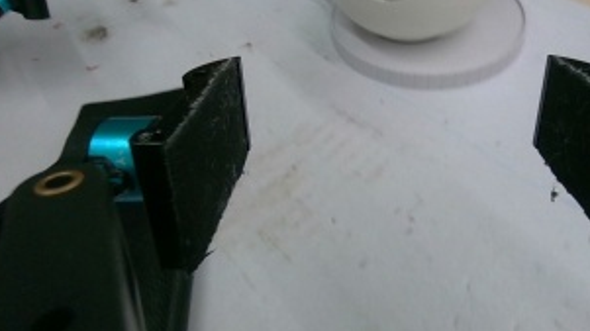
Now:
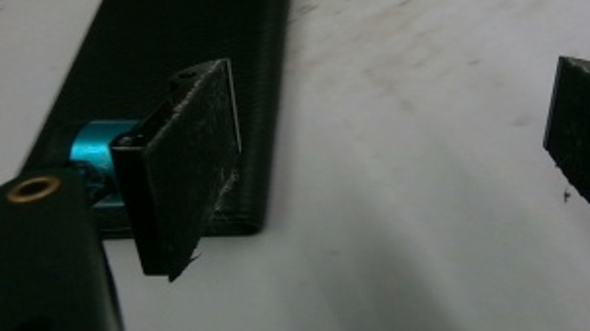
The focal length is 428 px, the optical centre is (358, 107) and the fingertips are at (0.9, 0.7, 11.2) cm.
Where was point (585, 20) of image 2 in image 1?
[407, 183]
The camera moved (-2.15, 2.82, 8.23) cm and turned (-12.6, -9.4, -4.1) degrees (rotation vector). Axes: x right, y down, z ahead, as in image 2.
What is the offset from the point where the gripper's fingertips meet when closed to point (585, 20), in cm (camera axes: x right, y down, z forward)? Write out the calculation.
Match in image 1: (407, 183)
Lens distortion: small
Without the rotation = (407, 183) rotated by (12.6, 9.4, 4.1) degrees = (477, 95)
Disparity in x = 477 − 585 = -108 px
Pixels from centre = 477 − 358 = 119 px
Depth = (focal length × move right − pixels from centre × move ahead) ÷ disparity = (428 × (-2.15) − 119 × 8.23) ÷ (-108) = (-920.2 − 979.37) ÷ (-108) = -1899.57 ÷ (-108) = 17.6 cm
Right of the camera = (x − centre x) × depth ÷ focal length = (585 − 358) × 17.6 ÷ 428 = 9.3 cm
Down from the camera = (y − centre y) × depth ÷ focal length = (20 − 107) × 17.6 ÷ 428 = -3.6 cm
Offset = (right, down, depth) − fingertips = (9.3, -3.6, 17.6) − (0.9, 0.7, 11.2) = (8.4, -4.3, 6.4) cm
Would the fingertips close on that exact spot? no
